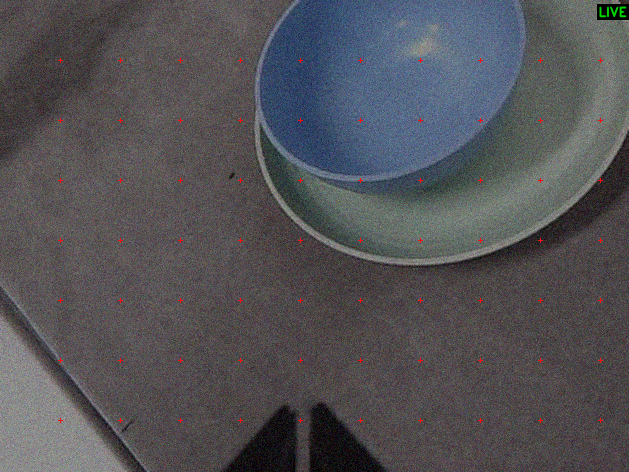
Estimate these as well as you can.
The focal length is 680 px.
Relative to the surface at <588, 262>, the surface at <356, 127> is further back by 0.062 metres.
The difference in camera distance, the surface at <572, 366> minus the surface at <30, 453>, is -0.070 metres.
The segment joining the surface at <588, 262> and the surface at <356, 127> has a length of 0.144 metres.
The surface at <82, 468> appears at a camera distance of 0.367 metres.
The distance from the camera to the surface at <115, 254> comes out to 0.421 metres.
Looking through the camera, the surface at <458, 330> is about 0.335 metres away.
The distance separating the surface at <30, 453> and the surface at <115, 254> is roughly 0.124 metres.
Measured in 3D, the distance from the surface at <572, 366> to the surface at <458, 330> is 0.053 metres.
